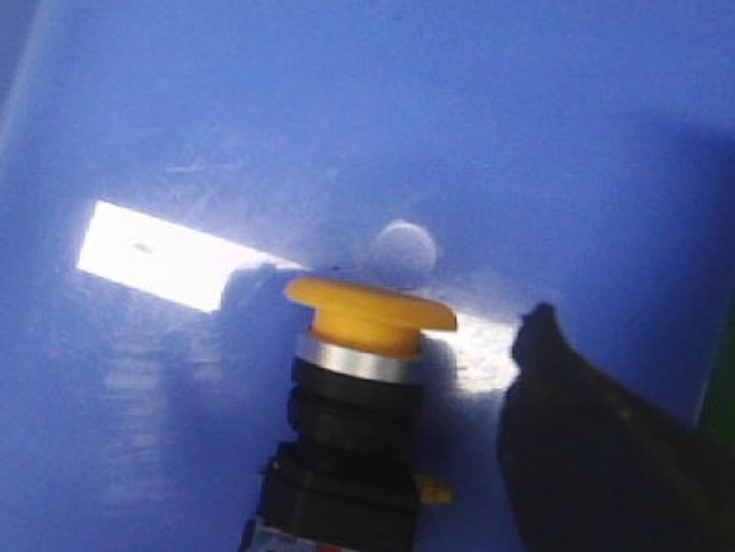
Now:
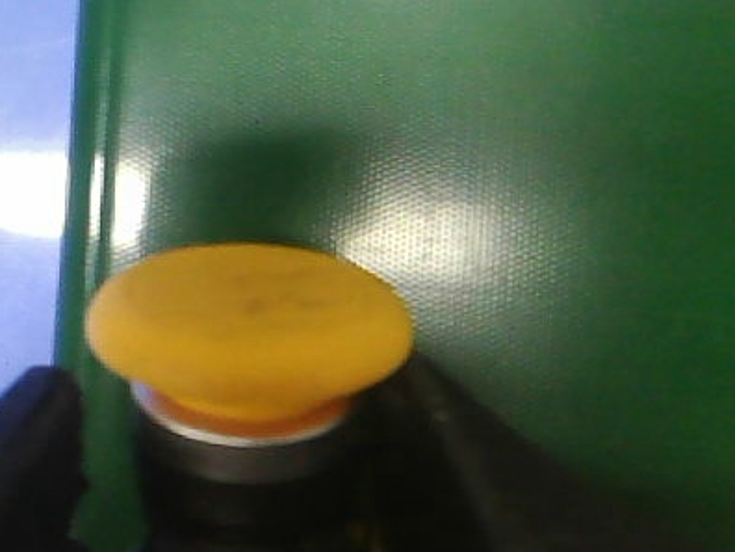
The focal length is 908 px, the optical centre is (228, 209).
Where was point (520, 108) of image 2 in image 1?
out of view
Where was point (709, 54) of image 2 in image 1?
out of view
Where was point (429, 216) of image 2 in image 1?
out of view
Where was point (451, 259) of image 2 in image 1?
out of view
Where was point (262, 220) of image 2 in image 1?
out of view
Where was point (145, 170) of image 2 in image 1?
out of view
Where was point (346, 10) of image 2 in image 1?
out of view
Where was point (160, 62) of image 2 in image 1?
out of view
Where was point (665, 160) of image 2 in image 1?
out of view
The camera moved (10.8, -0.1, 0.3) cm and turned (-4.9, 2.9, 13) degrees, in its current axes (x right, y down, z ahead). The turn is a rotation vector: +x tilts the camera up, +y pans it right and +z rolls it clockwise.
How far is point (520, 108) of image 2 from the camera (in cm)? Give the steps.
Same point in image 1: out of view, so can't triangulate
Depth by eye ≈ 15.1 cm
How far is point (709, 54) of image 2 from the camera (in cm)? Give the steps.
Same point in image 1: out of view, so can't triangulate
Depth by eye ≈ 14.8 cm
